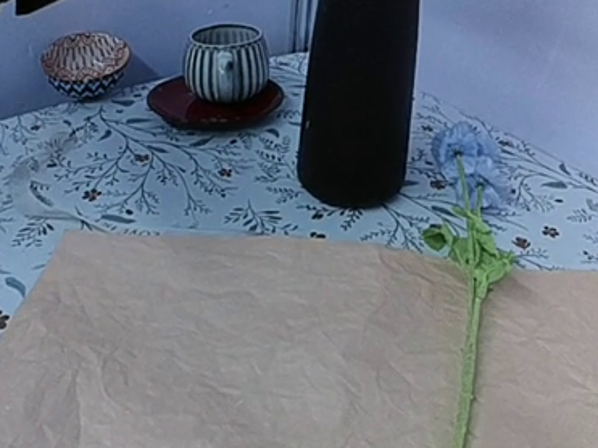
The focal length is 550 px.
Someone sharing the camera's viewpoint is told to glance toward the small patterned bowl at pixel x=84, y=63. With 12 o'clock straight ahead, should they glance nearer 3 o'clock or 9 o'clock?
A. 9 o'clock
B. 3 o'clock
A
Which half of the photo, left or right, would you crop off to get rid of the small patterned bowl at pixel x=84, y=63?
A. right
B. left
B
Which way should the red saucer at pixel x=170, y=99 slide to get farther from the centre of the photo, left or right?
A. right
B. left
B
